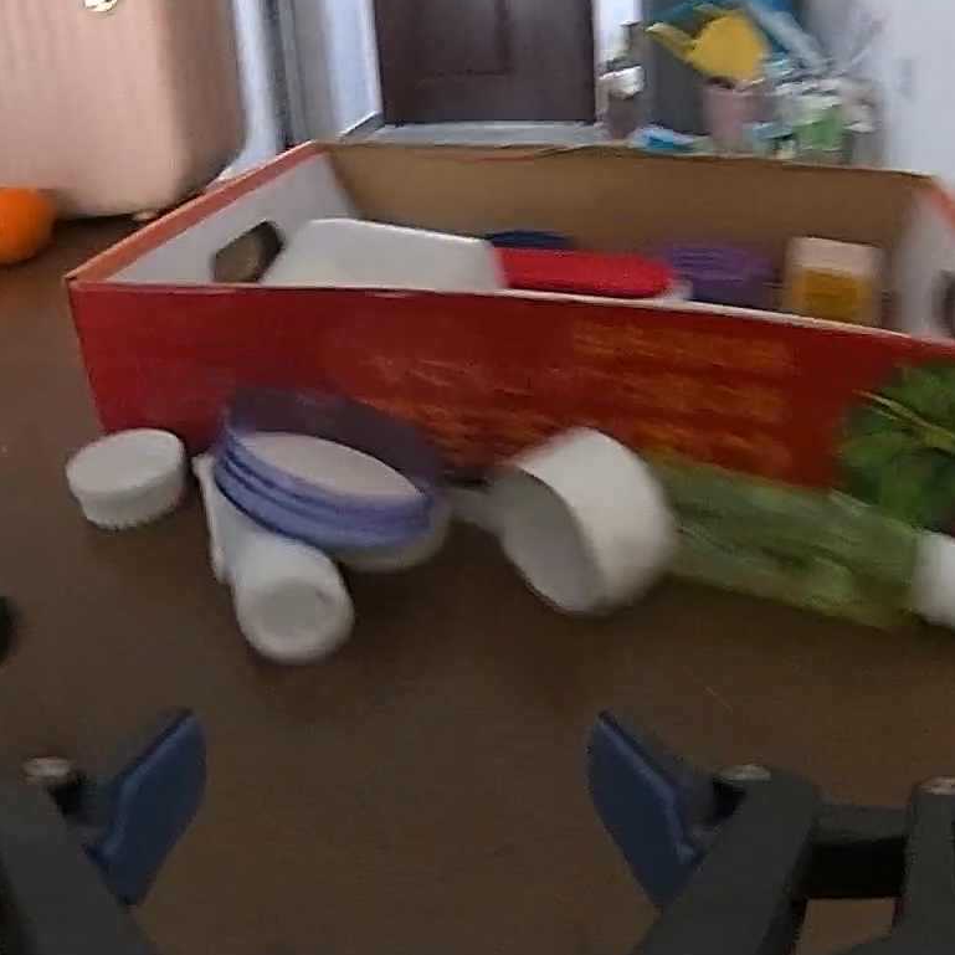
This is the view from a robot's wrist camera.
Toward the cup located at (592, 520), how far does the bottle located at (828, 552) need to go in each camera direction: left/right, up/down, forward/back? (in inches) 2.6in left, then 0.3in up, then 0.1in back
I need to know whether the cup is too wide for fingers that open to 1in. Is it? yep
